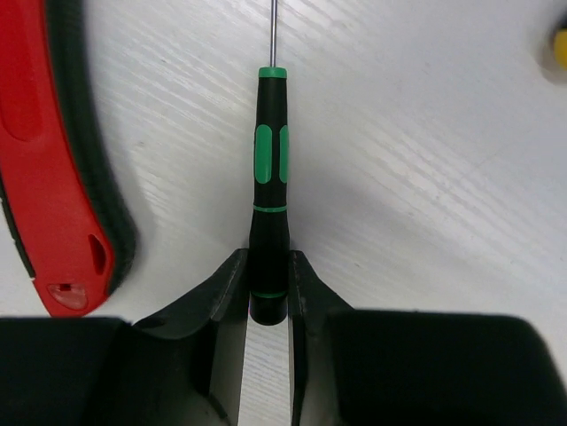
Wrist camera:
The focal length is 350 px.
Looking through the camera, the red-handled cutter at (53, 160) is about 11 cm away.
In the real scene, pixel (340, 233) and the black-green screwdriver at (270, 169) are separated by 4 cm, point to point.
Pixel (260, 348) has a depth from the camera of 16 cm.
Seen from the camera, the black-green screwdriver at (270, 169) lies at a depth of 12 cm.
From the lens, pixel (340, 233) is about 15 cm away.
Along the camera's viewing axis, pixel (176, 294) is 15 cm out.
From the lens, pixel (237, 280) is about 11 cm away.
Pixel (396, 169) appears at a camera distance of 14 cm.
